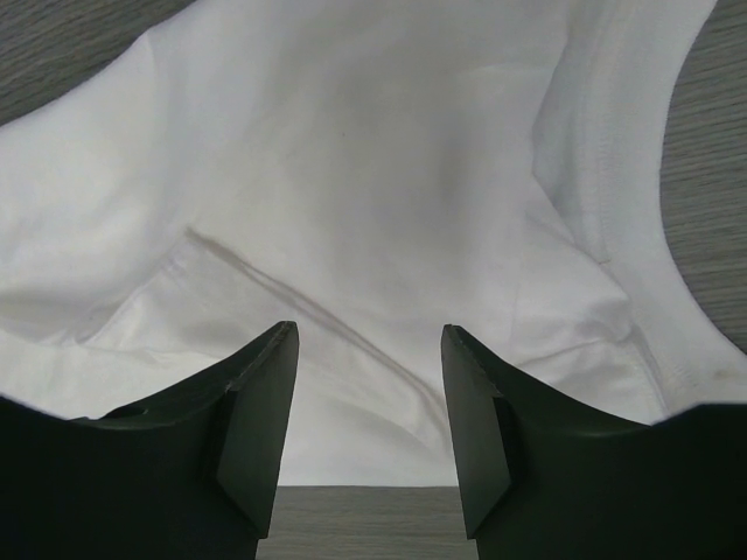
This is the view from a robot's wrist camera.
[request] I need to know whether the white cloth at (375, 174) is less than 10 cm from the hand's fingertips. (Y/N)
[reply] Y
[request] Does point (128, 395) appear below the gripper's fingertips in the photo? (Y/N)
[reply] Y
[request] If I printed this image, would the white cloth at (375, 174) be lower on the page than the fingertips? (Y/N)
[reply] N
